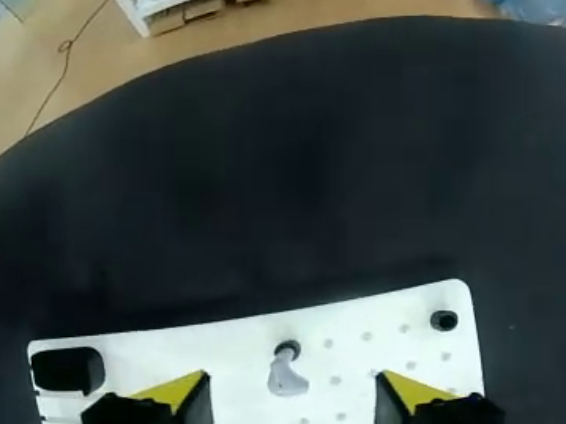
range the point at (196, 27) to the small grey earbud located at (287, 368): 151.3 cm.
the point at (240, 284) camera depth: 17.6 cm.
which farther the point at (84, 95) vs the point at (519, 316): The point at (84, 95).
the point at (533, 349) depth: 13.8 cm.
lens-to-small grey earbud located at (287, 368) distance: 13.1 cm.
